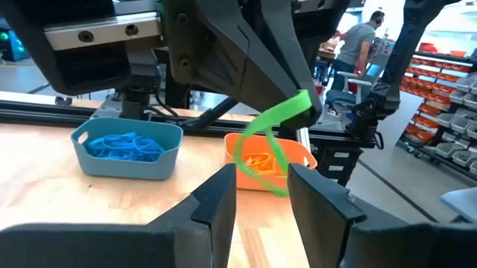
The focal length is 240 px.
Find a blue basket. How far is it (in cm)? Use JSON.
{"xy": [166, 133], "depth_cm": 43.5}
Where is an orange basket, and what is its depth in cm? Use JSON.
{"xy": [258, 158], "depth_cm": 42.5}
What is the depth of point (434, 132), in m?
2.799
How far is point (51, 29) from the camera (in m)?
0.104
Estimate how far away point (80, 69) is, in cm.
12.2
